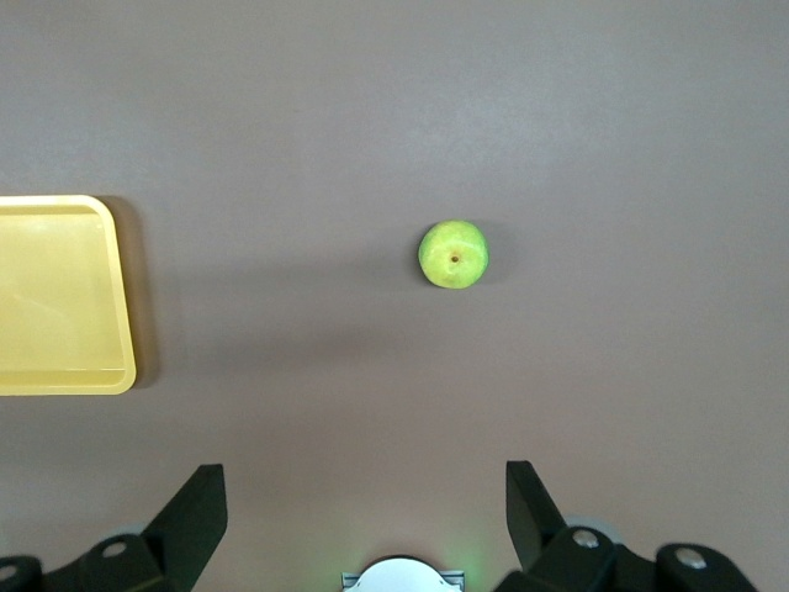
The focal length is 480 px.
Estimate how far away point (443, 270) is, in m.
0.549
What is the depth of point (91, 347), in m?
0.653
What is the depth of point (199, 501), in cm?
12.9
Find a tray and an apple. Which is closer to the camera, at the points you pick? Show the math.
Tray: at (64, 317), depth ≈ 64.5 cm
Apple: at (453, 249), depth ≈ 54.3 cm
Depths: 54.3 < 64.5
Closer to the camera: apple
